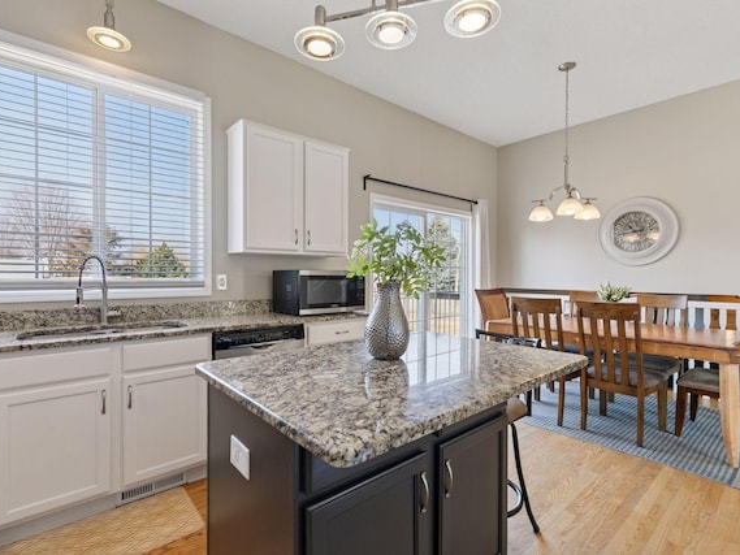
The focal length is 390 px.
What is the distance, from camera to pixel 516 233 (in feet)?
17.7

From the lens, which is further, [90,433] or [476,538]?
[90,433]

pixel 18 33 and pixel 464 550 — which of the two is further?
pixel 18 33

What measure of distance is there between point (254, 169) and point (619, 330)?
282 cm

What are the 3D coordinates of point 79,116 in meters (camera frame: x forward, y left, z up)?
(2.41, 1.76, 0.98)

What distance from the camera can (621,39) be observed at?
119 inches

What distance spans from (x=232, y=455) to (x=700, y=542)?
2126 mm

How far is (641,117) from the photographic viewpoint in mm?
4278

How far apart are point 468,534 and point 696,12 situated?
3.66 m

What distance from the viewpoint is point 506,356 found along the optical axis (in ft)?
4.97

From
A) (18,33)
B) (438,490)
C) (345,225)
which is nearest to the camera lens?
(438,490)

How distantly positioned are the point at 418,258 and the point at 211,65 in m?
2.49

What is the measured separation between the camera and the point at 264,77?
10.5 ft

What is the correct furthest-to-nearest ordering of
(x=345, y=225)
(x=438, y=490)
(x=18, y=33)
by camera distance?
(x=345, y=225)
(x=18, y=33)
(x=438, y=490)

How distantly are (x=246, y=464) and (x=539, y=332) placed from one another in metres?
2.85

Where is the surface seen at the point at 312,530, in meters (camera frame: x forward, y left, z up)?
(0.86, 0.13, -0.56)

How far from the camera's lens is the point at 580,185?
188 inches

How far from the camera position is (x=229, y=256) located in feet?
9.83

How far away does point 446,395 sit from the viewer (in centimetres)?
105

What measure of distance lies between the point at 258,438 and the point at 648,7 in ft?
11.8

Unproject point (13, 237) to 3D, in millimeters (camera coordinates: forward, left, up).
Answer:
(2219, 1992, 226)

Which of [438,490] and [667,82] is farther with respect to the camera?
[667,82]

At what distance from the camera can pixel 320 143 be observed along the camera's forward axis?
10.3 feet
